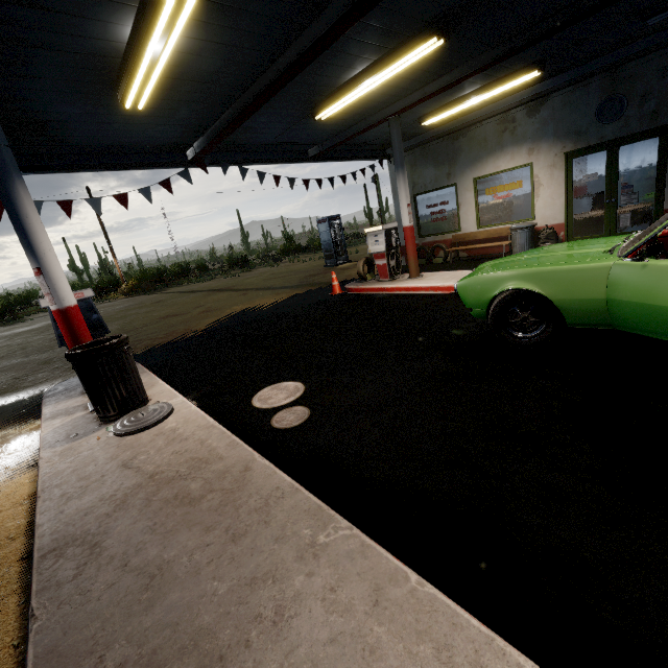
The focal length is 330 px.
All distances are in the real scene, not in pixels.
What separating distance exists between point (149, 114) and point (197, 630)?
7.05m

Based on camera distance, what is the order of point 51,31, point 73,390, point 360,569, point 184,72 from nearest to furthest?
1. point 360,569
2. point 51,31
3. point 184,72
4. point 73,390

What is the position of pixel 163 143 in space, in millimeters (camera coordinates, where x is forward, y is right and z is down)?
(7125, -3640, -4063)

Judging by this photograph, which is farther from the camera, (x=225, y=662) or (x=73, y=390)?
(x=73, y=390)

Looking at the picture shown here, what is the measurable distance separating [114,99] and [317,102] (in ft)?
11.9

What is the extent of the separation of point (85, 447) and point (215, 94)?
18.2 ft

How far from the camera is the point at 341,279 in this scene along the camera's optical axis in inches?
525

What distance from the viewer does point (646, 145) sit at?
7.68 m

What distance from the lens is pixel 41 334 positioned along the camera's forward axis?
13484 mm

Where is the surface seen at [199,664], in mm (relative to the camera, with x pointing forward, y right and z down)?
(1384, -556, 1369)

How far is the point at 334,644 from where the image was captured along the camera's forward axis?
135 centimetres

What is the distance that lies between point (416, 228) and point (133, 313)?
12850 mm

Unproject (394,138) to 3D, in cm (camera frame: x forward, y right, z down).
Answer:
(807, 145, -473)

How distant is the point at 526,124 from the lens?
9125mm

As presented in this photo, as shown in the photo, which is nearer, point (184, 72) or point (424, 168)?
point (184, 72)

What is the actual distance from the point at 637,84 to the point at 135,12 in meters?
9.88

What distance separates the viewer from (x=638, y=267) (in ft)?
9.68

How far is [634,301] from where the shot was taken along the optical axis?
299 centimetres

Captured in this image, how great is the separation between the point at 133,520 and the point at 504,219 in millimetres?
11554

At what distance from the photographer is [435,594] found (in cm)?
146

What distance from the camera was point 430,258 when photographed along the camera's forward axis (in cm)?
1211

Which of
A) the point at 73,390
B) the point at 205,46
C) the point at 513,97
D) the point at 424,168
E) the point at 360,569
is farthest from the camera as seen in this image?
the point at 424,168

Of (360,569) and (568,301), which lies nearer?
(360,569)
